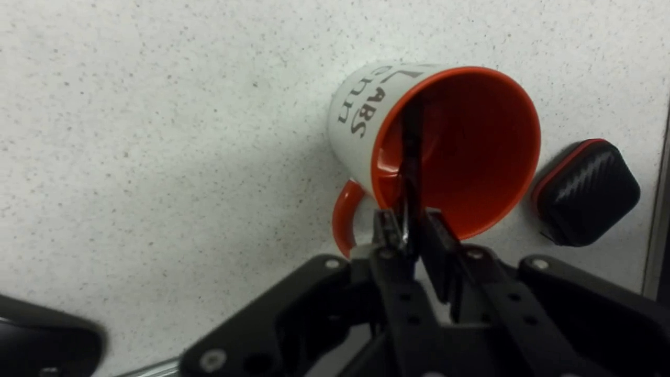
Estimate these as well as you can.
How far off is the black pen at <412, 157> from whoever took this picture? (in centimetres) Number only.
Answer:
19.5
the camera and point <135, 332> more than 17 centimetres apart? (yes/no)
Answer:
yes
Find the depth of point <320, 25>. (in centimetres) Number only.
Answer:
23.5
